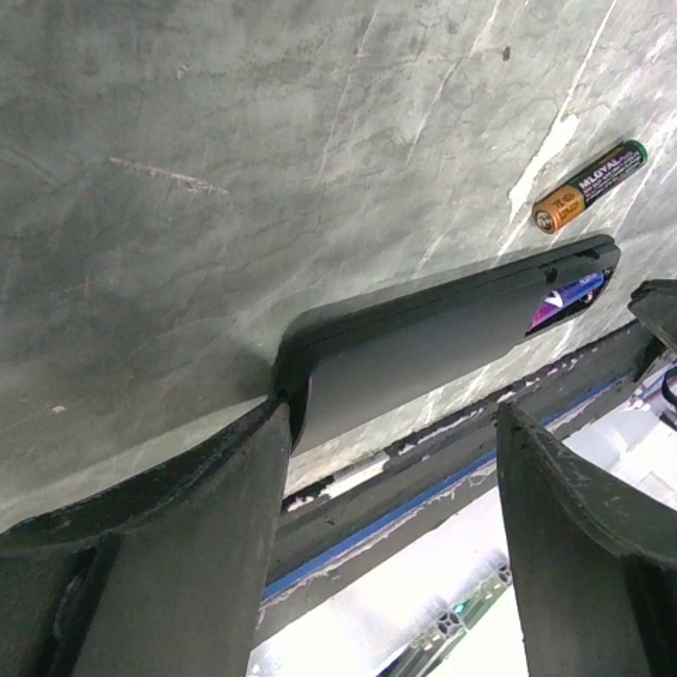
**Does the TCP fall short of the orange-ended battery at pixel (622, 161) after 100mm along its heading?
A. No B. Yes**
A

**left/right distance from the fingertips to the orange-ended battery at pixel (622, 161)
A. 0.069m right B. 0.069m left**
A

